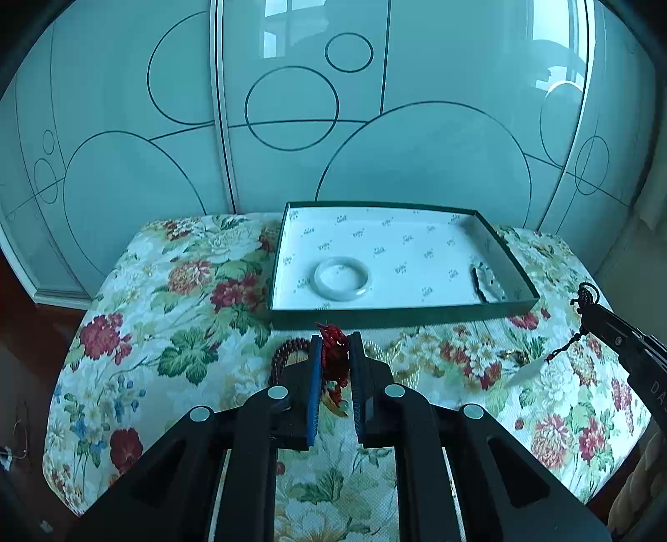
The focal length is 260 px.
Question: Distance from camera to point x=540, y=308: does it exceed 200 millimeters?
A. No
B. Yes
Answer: B.

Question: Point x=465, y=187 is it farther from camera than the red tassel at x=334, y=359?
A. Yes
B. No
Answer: A.

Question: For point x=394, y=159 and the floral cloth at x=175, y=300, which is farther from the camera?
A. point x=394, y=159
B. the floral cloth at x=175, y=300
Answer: A.

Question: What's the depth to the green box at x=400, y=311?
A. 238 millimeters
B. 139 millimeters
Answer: A.

